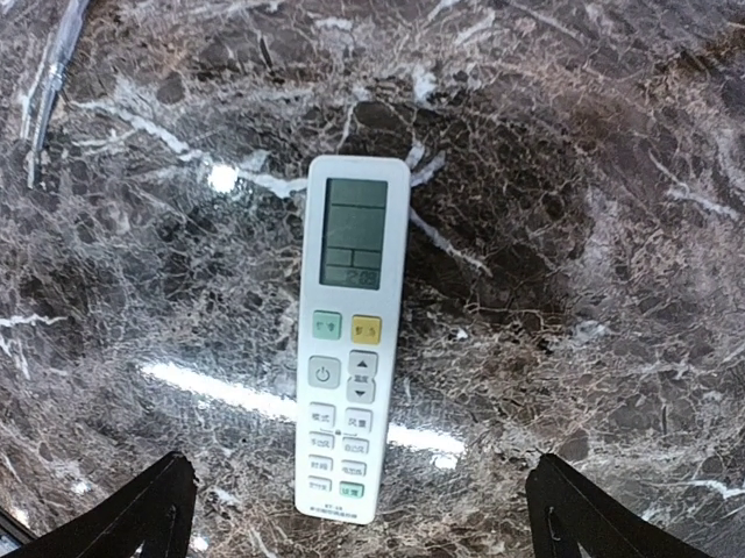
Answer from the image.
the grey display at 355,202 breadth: 2 cm
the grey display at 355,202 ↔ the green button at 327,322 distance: 4 cm
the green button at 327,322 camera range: 14 cm
